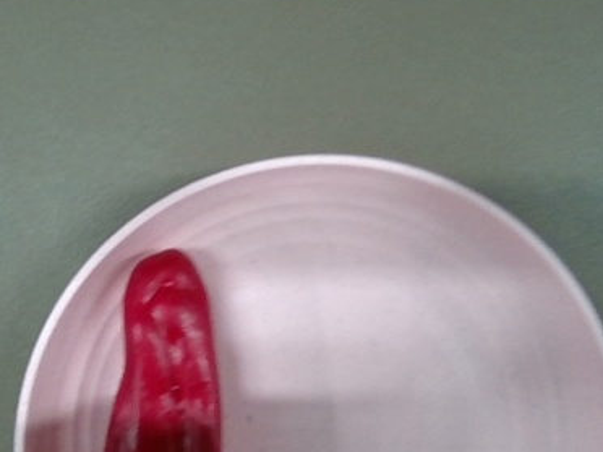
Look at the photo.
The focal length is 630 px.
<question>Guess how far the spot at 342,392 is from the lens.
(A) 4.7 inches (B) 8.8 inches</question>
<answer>B</answer>
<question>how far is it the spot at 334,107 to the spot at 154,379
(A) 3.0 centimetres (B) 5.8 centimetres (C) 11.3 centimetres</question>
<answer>C</answer>
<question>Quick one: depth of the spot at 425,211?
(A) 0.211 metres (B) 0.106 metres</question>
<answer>A</answer>
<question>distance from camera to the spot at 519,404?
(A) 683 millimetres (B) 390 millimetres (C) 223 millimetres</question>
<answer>C</answer>
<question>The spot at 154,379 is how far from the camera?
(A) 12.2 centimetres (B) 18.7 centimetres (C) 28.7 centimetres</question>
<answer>B</answer>
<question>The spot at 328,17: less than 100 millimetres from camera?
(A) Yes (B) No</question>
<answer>B</answer>
